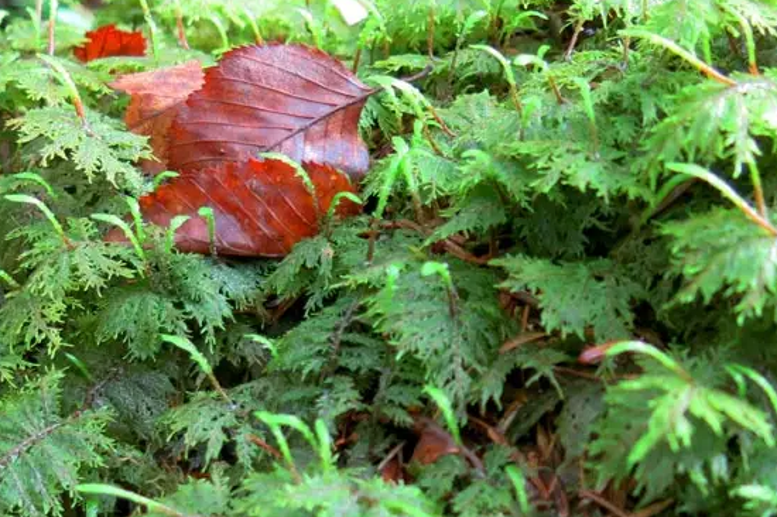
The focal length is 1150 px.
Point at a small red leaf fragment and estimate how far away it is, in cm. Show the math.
Position in the image: (247, 206)
Opposite edges: (141, 212), (352, 201)
Span in the image = √((352 - 141)² + (212 - 201)²) = 211 px
Actual span ≈ 5.0 cm
Depth = focal length × actual span / span in the image = 1150 × 5.0 / 211 = 27.3 cm
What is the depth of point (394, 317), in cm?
24.7
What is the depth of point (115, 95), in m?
0.299
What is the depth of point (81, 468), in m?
0.248
